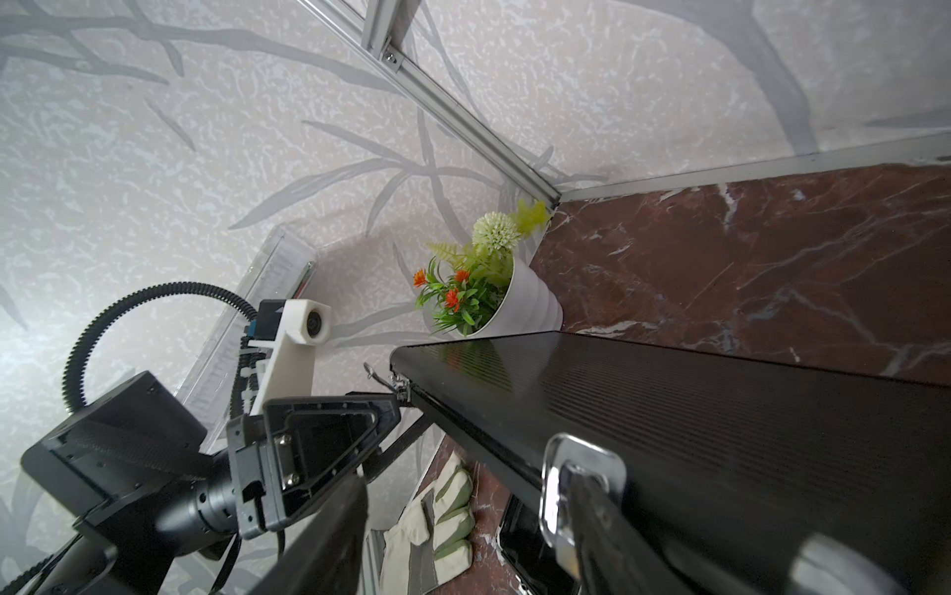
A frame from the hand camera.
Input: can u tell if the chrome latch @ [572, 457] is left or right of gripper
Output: right
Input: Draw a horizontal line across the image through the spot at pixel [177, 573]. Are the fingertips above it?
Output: yes
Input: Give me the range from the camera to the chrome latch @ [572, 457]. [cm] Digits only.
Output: 9.8
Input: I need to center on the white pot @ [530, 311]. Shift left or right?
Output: right
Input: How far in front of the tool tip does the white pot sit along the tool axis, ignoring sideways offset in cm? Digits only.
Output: 31.8
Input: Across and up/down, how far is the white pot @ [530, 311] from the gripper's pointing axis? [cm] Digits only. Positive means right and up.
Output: 8.1, -11.7
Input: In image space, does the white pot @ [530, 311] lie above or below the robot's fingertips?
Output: above
